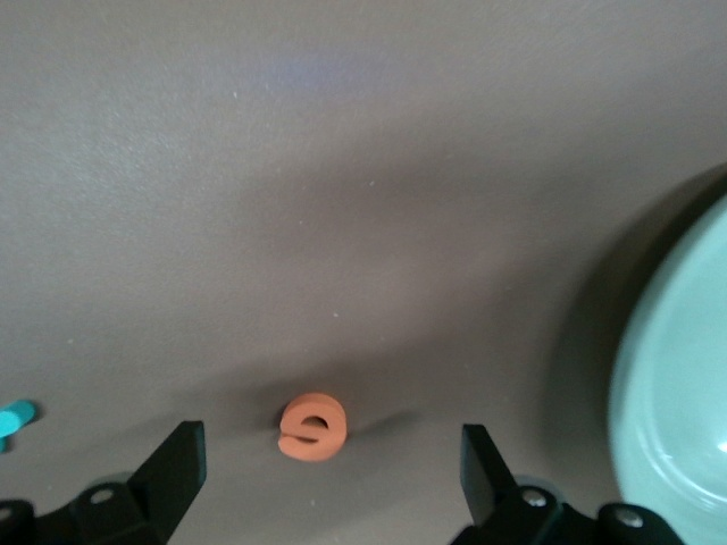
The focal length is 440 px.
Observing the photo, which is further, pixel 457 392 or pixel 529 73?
pixel 457 392

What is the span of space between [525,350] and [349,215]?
0.087m

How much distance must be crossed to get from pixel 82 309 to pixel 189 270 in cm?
4.2

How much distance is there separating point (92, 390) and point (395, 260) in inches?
4.92

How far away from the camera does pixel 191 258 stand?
0.156m

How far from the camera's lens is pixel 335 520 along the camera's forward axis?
186 millimetres

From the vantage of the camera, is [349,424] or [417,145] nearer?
[417,145]

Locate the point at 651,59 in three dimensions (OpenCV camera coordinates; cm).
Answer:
(9.8, -7.4, 15.0)

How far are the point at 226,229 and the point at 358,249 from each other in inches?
1.85

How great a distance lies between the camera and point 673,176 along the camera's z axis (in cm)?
15.9

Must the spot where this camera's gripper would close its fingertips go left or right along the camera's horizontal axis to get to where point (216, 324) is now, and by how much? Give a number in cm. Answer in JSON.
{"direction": "left", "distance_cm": 4.5}

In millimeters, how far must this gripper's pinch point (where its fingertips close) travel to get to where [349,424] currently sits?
12

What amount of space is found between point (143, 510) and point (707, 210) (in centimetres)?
20.8

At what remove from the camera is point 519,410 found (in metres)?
0.178

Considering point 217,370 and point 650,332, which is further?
point 217,370

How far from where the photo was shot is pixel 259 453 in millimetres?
176

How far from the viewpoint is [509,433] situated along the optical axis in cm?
18.0

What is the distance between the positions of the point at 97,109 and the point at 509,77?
0.452ft

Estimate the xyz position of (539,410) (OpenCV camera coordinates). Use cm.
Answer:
(7.0, 5.6, 17.8)

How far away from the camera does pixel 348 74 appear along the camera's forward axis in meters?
0.145

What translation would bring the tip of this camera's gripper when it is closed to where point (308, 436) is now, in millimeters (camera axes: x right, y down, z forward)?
(-11, 3, 5)

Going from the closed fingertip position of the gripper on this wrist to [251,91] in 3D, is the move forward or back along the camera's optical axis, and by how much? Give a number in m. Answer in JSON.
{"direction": "back", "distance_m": 0.019}

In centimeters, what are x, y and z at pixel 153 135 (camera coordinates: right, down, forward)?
(-7.1, -4.6, 14.6)

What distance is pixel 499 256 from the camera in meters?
0.163

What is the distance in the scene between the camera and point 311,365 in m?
0.169
